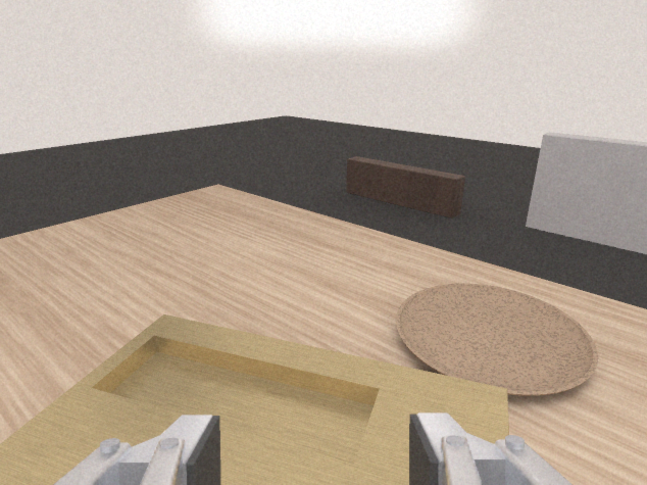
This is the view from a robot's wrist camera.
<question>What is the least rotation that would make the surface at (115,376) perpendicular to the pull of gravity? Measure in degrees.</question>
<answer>around 89°</answer>
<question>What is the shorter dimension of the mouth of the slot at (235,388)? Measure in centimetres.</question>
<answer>around 4.7 centimeters</answer>
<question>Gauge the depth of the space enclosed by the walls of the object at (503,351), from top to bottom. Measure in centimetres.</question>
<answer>around 0.8 centimeters</answer>
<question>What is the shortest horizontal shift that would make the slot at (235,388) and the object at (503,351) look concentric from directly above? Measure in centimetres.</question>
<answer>around 18.8 centimeters</answer>
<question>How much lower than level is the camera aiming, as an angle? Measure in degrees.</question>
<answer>around 23°</answer>
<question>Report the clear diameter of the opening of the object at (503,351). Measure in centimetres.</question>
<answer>around 12.9 centimeters</answer>
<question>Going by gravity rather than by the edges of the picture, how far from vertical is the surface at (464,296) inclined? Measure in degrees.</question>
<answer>around 68°</answer>
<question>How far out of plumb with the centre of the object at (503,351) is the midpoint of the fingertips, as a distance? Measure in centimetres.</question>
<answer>around 20.9 centimeters</answer>
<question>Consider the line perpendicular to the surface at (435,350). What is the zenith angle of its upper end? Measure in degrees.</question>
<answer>around 1°</answer>
